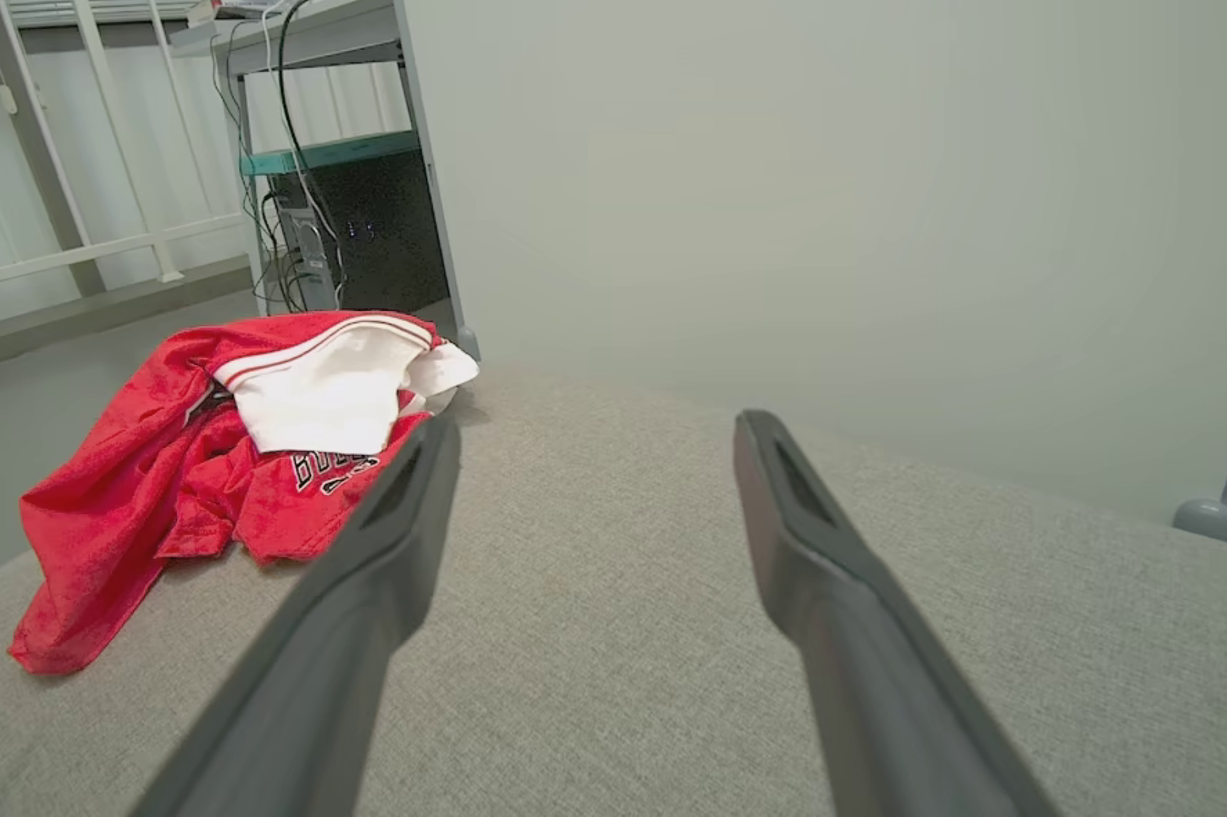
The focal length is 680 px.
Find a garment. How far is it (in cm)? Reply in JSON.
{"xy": [252, 427], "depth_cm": 42.4}
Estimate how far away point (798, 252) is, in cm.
69.0
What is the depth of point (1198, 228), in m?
0.48
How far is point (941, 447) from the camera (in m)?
0.66
